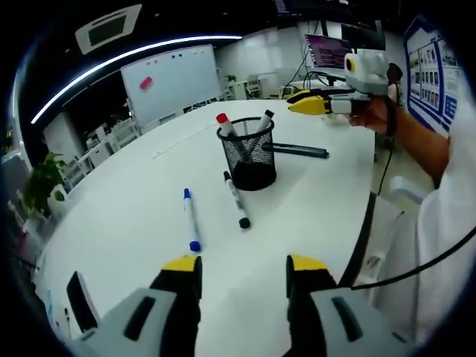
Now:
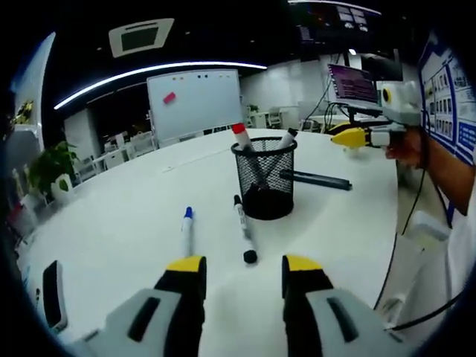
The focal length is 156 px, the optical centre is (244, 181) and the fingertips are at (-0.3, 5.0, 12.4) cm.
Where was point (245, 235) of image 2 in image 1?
[238, 206]
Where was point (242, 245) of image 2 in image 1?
[237, 214]
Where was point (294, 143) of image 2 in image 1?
[271, 124]
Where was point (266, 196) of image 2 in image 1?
[252, 169]
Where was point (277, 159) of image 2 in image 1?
[258, 138]
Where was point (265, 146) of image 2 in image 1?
[247, 127]
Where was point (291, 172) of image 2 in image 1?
[271, 145]
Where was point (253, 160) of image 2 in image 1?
[237, 143]
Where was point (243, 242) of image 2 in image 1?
[237, 211]
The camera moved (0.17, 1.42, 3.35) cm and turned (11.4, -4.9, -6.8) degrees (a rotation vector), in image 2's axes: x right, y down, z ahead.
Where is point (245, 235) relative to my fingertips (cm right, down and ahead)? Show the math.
In image 1: (238, 206)
Lens distortion: small
Without the rotation = (238, 206) rotated by (-11.4, 4.9, 6.8) degrees = (246, 239)
Parallax in y = 239 - 235 = 4 px, too small to triangulate
Estimated depth ~ 17.1 cm
Right of the camera ~ 0.1 cm
Down from the camera ~ 6.3 cm
From the fingertips = (right, down, depth) - fingertips = (0.1, 6.3, 17.1) - (-0.3, 5.0, 12.4) = (0.4, 1.3, 4.7) cm
Would closing now pinch that exact spot? no
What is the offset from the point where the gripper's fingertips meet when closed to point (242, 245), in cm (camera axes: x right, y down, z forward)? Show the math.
In image 1: (237, 214)
Lens distortion: small
Without the rotation = (237, 214) rotated by (-11.4, 4.9, 6.8) degrees = (244, 248)
Parallax in y = 248 - 245 = 3 px, too small to triangulate
Estimated depth ~ 16.1 cm
Right of the camera ~ -0.2 cm
Down from the camera ~ 7.1 cm
From the fingertips = (right, down, depth) - fingertips = (-0.2, 7.1, 16.1) - (-0.3, 5.0, 12.4) = (0.1, 2.1, 3.7) cm
Would closing now pinch that exact spot? no
